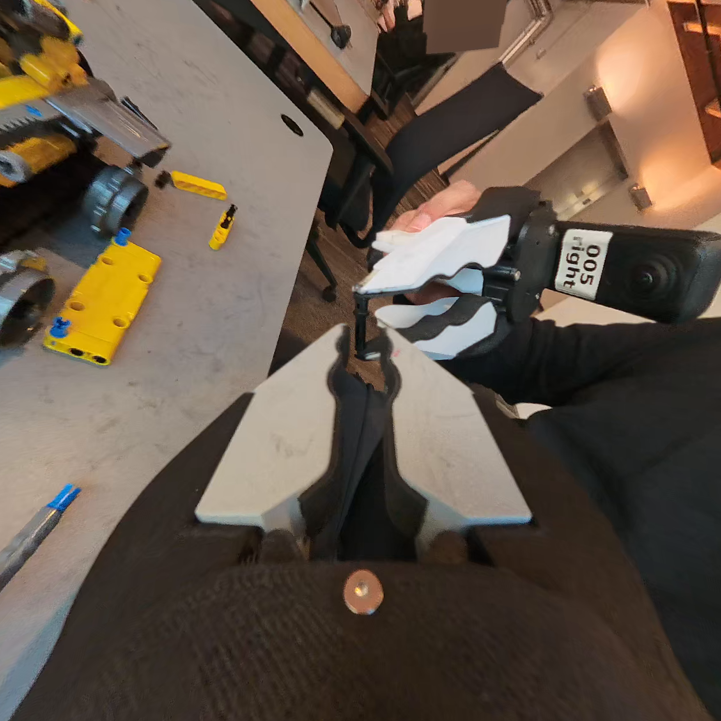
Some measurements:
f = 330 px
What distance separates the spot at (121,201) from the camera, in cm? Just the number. 16.0
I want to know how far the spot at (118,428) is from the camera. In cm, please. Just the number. 14.2
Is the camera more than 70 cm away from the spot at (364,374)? yes
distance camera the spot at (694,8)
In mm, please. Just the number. 3444
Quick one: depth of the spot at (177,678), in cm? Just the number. 4.2
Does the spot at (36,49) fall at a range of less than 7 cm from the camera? no
